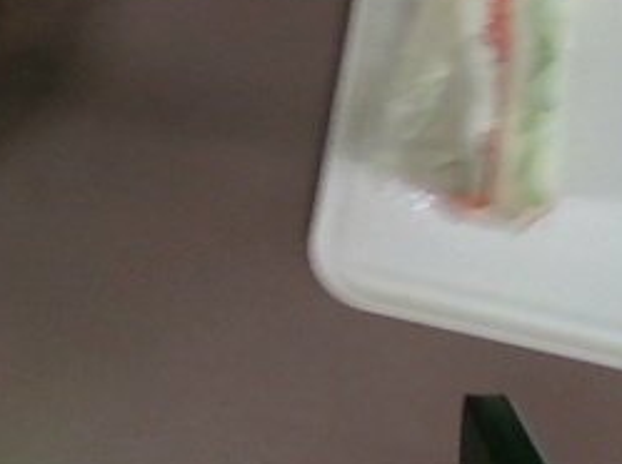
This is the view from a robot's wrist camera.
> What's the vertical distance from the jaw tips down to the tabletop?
30.1 cm
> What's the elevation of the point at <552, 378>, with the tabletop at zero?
0.0 cm
